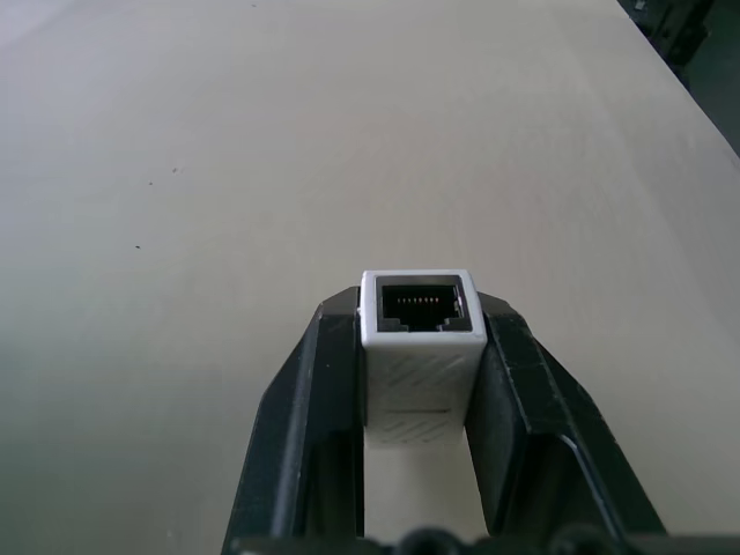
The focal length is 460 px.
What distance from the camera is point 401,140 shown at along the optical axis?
0.565 feet

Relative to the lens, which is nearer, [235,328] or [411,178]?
[235,328]

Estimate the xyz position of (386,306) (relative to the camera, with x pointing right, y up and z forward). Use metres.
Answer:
(0.003, -0.005, 0.080)

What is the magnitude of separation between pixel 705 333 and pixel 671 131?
0.370ft

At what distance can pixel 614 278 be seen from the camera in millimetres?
131

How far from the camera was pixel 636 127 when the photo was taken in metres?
0.19

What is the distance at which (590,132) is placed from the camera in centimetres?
18.5

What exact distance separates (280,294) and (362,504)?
0.07m

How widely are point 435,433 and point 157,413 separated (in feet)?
0.20

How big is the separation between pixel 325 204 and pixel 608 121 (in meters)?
0.13

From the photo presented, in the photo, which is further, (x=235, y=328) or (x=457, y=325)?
(x=235, y=328)

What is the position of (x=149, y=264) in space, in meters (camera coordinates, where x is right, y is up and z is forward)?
(-0.061, 0.004, 0.126)

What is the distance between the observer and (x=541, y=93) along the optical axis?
206mm

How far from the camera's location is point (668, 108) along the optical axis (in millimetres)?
204

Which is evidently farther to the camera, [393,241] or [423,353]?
[393,241]

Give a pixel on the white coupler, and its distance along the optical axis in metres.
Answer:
(416, 353), 0.073 metres

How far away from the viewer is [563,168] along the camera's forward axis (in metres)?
0.17

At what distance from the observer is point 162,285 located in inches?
4.79
